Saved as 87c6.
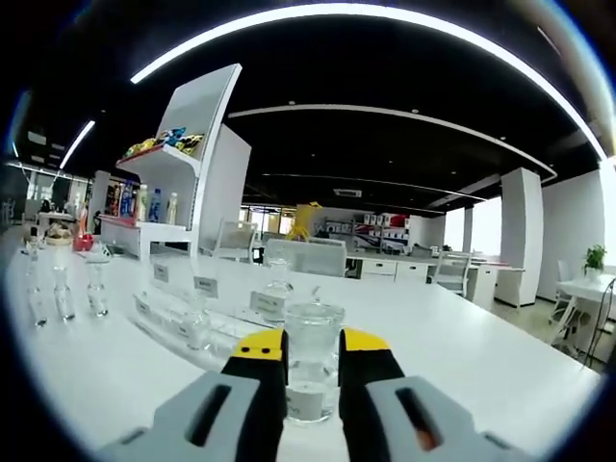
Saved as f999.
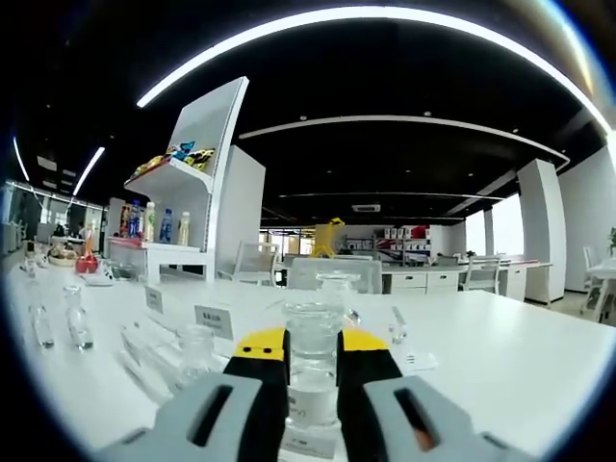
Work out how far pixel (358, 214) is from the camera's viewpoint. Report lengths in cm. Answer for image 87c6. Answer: 514
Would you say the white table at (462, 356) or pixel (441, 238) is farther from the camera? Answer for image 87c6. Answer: pixel (441, 238)
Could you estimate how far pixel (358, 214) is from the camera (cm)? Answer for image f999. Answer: 545
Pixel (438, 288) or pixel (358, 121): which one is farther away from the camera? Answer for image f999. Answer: pixel (358, 121)
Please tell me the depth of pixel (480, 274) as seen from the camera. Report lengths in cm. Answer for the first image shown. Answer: 198
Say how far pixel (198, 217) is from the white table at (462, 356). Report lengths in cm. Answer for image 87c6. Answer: 125
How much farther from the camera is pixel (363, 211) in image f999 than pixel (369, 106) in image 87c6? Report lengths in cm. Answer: 298
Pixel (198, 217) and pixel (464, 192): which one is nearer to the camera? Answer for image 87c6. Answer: pixel (198, 217)
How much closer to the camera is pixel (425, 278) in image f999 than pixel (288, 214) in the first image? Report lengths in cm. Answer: 318
